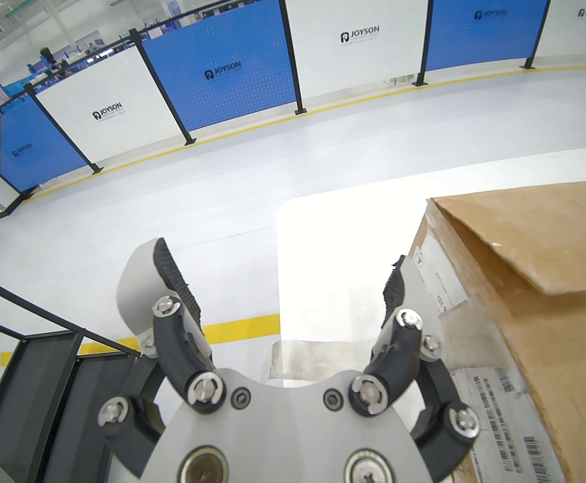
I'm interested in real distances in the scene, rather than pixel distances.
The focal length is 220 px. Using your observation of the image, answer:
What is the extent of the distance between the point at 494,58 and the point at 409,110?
1.497 metres

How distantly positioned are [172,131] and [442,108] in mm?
2947

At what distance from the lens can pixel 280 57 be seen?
2.215 meters

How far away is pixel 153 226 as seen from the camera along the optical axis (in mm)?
1726

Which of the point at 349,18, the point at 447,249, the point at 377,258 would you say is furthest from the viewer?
the point at 349,18

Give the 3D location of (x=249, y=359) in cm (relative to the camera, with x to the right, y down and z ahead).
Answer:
(-15.1, 49.9, 95.8)

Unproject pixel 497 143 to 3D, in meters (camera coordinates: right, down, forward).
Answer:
(1.599, -0.775, 1.521)

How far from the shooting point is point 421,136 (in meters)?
1.768

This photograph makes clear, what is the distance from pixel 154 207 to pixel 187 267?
898mm

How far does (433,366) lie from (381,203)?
0.398 m

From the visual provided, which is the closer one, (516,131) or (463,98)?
(516,131)

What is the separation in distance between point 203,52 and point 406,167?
7.402ft

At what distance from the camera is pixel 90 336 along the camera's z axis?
76.6cm

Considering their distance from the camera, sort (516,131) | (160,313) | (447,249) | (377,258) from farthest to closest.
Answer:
1. (516,131)
2. (377,258)
3. (447,249)
4. (160,313)

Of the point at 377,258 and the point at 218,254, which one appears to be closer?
the point at 377,258

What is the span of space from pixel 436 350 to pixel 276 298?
1.072 metres

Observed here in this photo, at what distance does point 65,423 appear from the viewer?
2.787ft

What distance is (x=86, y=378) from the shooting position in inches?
38.55

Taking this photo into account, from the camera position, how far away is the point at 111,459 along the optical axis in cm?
77.9

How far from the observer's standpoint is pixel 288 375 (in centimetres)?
26.9

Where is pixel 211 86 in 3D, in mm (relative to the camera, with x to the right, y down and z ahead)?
(-796, -1760, 2325)

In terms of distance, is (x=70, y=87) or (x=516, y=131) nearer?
(x=516, y=131)

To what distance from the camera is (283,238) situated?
1.378 feet
